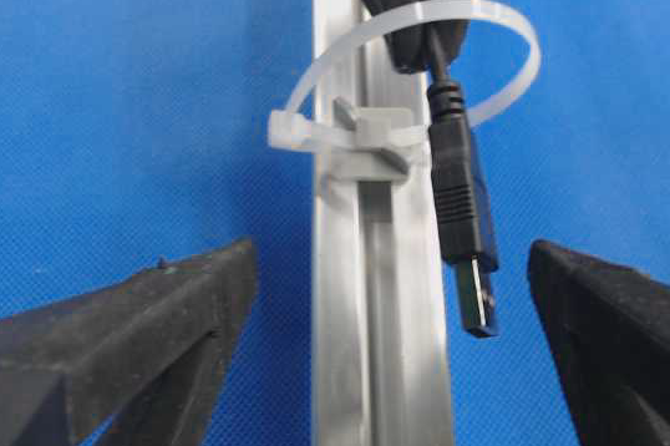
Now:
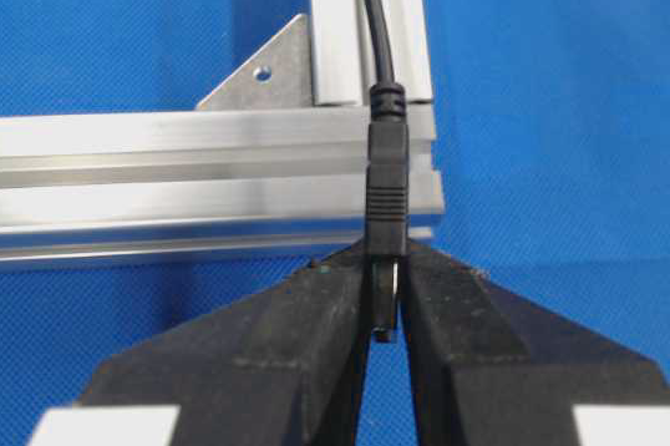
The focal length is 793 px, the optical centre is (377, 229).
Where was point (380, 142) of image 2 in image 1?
moved
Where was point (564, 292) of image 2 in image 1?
out of view
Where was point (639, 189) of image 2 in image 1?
out of view
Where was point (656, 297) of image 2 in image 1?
out of view
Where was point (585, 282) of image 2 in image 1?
out of view
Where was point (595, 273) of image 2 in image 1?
out of view
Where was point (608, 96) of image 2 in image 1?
out of view
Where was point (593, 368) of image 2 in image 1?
on the gripper
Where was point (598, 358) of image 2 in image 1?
on the gripper
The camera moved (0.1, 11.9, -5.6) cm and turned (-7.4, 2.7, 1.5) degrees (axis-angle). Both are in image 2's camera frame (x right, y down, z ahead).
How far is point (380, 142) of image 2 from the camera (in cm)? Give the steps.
Same point in image 1: it moved, so can't triangulate
Estimated depth ≈ 14.6 cm
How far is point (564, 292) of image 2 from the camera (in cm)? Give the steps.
Same point in image 1: out of view, so can't triangulate
Estimated depth ≈ 21.1 cm
